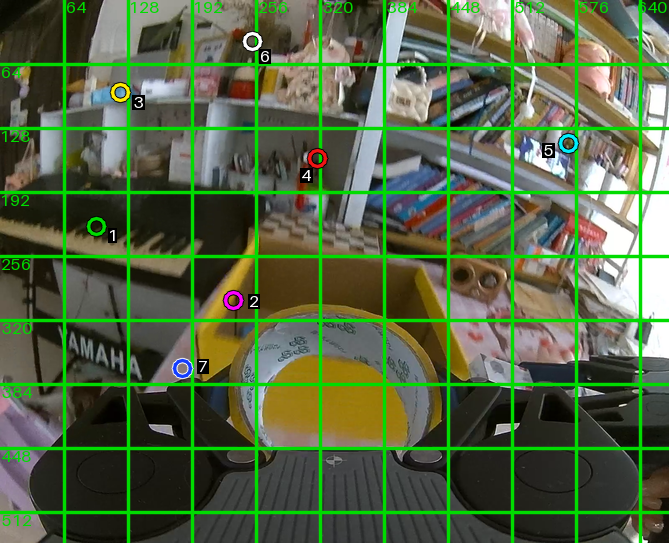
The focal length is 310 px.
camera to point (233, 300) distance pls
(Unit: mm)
324 mm
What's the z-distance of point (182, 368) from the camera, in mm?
333 mm
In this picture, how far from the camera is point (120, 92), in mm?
650 mm
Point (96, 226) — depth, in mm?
558 mm
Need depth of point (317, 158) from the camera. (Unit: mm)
912 mm
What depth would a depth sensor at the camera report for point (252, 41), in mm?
650 mm
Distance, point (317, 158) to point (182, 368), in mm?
774 mm
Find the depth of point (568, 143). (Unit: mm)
641 mm
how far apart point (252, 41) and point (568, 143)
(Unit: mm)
944 mm
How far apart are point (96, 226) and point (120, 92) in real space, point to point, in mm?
488 mm
